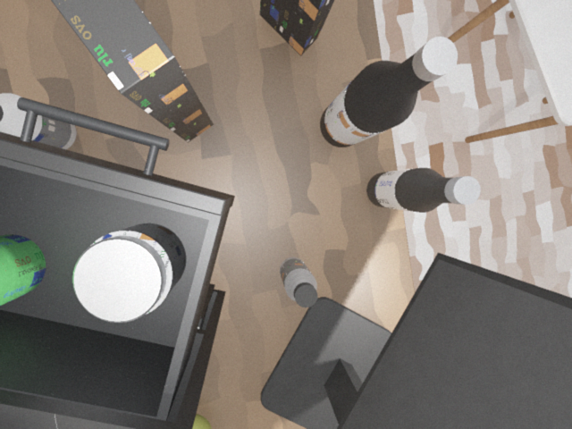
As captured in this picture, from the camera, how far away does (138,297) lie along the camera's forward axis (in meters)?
0.292

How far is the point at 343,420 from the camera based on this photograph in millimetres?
475

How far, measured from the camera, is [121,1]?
0.860 feet

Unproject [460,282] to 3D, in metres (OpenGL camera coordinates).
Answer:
(0.204, -0.080, -0.403)

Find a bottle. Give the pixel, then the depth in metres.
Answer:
(420, 189), 0.424 metres

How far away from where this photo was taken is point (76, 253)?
0.376 m

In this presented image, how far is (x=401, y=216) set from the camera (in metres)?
0.599

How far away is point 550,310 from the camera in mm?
288

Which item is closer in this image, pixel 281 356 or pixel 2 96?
pixel 2 96

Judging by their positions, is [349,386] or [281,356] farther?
[281,356]

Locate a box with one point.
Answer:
(138, 62)

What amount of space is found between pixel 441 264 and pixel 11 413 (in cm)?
45.2

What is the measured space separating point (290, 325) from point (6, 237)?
416 millimetres

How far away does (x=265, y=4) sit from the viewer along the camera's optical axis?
1.660 feet

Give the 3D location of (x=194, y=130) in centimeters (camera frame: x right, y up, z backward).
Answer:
(-13.6, 12.4, -51.2)

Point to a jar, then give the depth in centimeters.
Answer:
(129, 272), 29.0 centimeters

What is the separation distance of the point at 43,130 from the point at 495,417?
591mm

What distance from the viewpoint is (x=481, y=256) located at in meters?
1.483

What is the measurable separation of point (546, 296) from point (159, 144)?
1.185 feet

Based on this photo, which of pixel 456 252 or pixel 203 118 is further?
pixel 456 252
